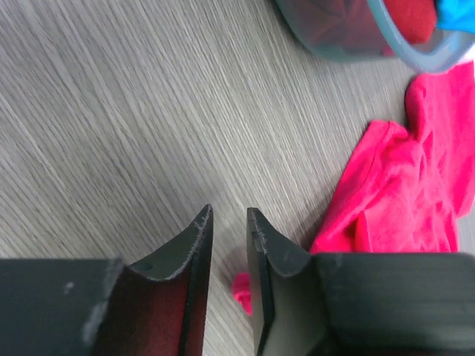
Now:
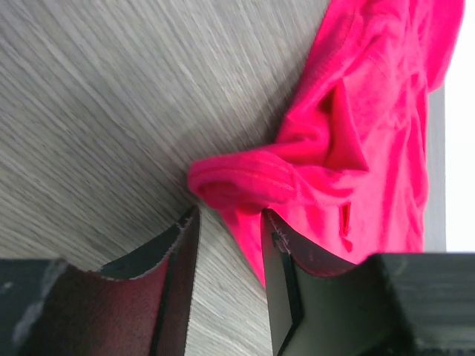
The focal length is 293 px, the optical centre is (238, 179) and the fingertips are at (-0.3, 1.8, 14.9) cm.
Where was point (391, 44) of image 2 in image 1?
[407, 183]
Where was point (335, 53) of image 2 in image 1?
[356, 191]
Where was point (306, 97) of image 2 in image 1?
[331, 226]
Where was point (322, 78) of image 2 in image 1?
[346, 210]
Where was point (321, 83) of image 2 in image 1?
[345, 215]
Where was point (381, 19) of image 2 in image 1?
[396, 165]
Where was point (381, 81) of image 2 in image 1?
[398, 215]
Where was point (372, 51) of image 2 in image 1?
[388, 191]
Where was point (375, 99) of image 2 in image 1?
[393, 230]
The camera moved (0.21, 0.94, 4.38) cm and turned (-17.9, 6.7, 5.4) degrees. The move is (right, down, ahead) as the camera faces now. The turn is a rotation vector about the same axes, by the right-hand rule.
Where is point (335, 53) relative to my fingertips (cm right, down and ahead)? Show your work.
Match in image 1: (356, 191)
Lens distortion: small
With the camera's turn undone = (356, 191) rotated by (17.9, -6.7, -5.4) degrees = (318, 89)
Disparity in y = 89 - 53 = 36 px
Pixels from centre = 89 - 179 = -90 px
Depth = (focal length * move down - pixels from centre * move ahead) / disparity = (293 * 0.94 - (-90) * 4.38) / 36 = (275.42 - (-394.2)) / 36 = 669.62 / 36 = 18.6 cm
Right of the camera = (x - centre x) * depth / focal length = (335 - 238) * 18.6 / 293 = 6.2 cm
Down from the camera = (y - centre y) * depth / focal length = (53 - 179) * 18.6 / 293 = -8.0 cm
Offset = (right, down, depth) - fingertips = (6.2, -8.0, 18.6) - (-0.3, 1.8, 14.9) = (6.5, -9.8, 3.7) cm
Between the fingers? no
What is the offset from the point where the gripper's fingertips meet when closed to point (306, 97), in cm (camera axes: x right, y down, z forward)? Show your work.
Match in image 1: (331, 226)
Lens distortion: small
With the camera's turn undone = (331, 226) rotated by (17.9, -6.7, -5.4) degrees = (294, 127)
Disparity in y = 127 - 97 = 30 px
Pixels from centre = 127 - 179 = -52 px
Depth = (focal length * move down - pixels from centre * move ahead) / disparity = (293 * 0.94 - (-52) * 4.38) / 30 = (275.42 - (-227.76)) / 30 = 503.18 / 30 = 16.8 cm
Right of the camera = (x - centre x) * depth / focal length = (306 - 238) * 16.8 / 293 = 3.9 cm
Down from the camera = (y - centre y) * depth / focal length = (97 - 179) * 16.8 / 293 = -4.7 cm
Offset = (right, down, depth) - fingertips = (3.9, -4.7, 16.8) - (-0.3, 1.8, 14.9) = (4.2, -6.5, 1.9) cm
Between the fingers? no
